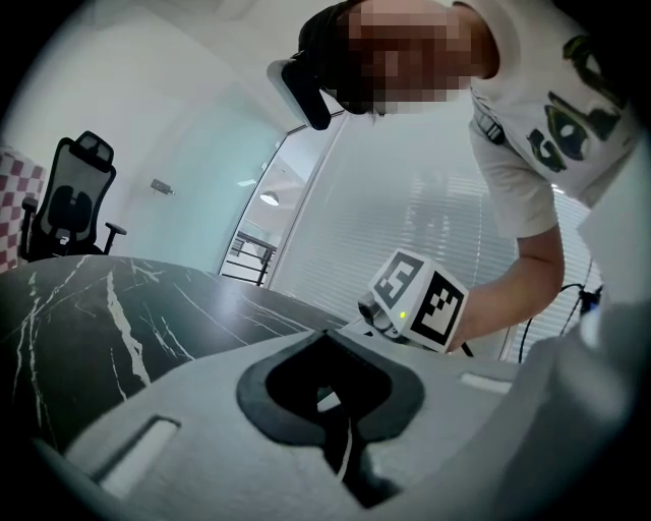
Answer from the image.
Which is nearer to us in this shot, the spot at pixel <298, 133> or the spot at pixel <321, 223>?
the spot at pixel <321, 223>
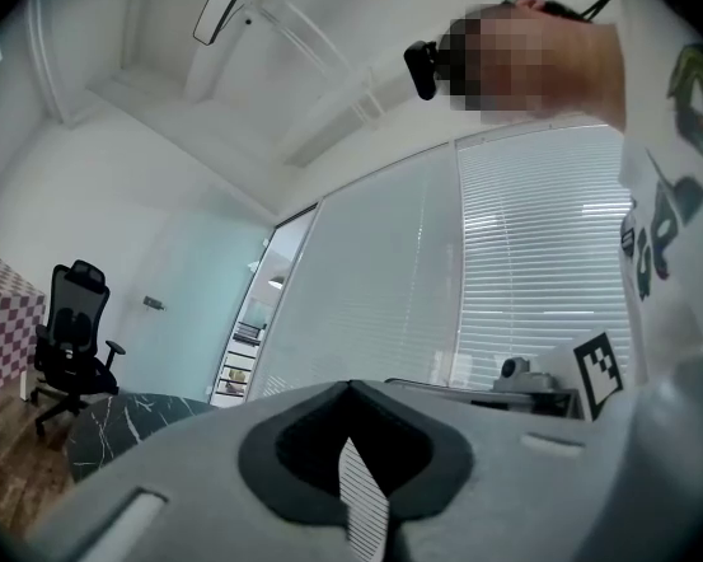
Which is nearer to us in this shot, the spot at pixel <221, 131> or the spot at pixel <418, 149>?
the spot at pixel <418, 149>
